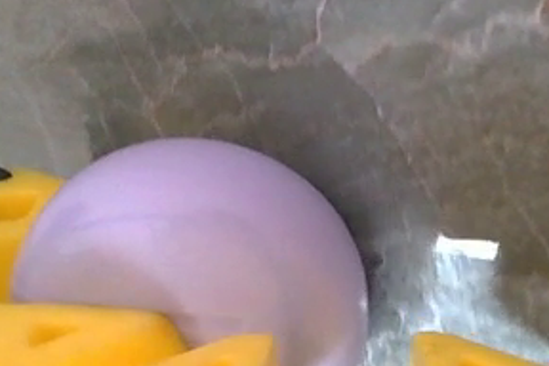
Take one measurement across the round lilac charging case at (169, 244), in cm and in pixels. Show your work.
Actual size ≈ 4.7 cm
Endpoints: (64, 183), (361, 355)
Size in the image = sqrt((361 - 64)^2 + (355 - 183)^2) = 343 px
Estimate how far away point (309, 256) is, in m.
0.09
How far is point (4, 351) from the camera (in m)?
0.08
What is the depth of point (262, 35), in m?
0.10
